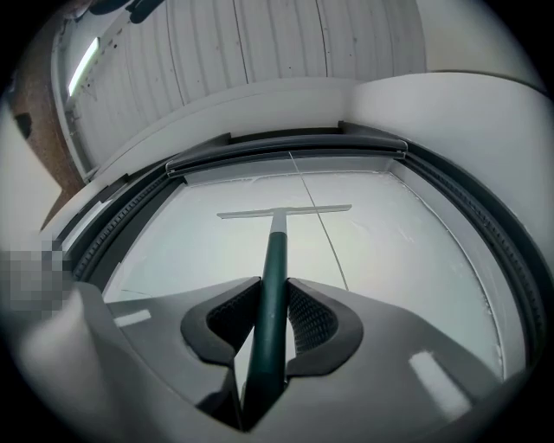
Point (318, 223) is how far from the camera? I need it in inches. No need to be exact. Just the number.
9
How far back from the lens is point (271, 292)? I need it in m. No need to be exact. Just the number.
0.09
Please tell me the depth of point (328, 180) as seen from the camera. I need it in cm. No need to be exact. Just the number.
34
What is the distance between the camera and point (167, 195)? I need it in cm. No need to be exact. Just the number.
35
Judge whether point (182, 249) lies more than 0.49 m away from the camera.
Nope.
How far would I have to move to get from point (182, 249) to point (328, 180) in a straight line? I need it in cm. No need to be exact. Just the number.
38
